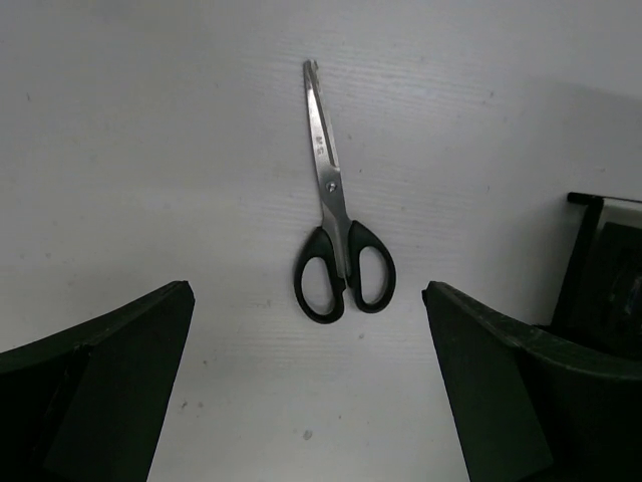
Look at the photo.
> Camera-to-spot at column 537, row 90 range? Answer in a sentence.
Measured from the camera, the spot at column 537, row 90 is 9.8 in away.
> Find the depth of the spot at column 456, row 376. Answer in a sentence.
From the look of it, the spot at column 456, row 376 is 4.7 in from the camera.
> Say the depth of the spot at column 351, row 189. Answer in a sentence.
The spot at column 351, row 189 appears at a camera distance of 9.6 in.
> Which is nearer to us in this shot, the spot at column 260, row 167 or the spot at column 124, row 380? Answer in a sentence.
Of the spot at column 124, row 380 and the spot at column 260, row 167, the one nearer the lens is the spot at column 124, row 380.
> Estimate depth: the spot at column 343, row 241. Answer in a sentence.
Seen from the camera, the spot at column 343, row 241 lies at a depth of 9.7 in.
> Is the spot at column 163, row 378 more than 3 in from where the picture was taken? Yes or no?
yes
